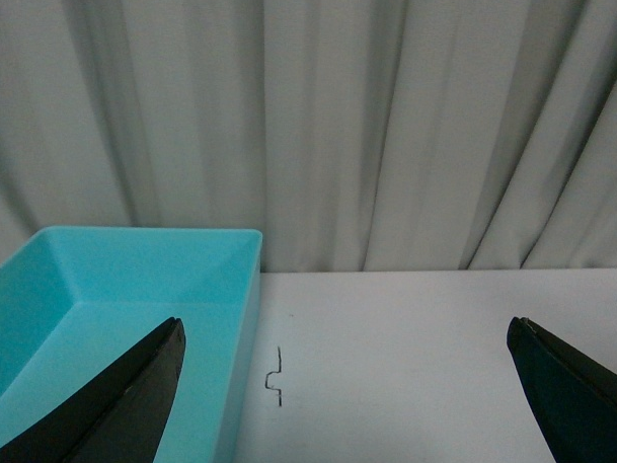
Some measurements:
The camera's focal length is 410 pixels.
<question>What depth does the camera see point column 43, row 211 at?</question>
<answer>46.6 cm</answer>
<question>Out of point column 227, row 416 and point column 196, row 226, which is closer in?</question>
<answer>point column 227, row 416</answer>
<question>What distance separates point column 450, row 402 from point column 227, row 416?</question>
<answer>21.9 cm</answer>
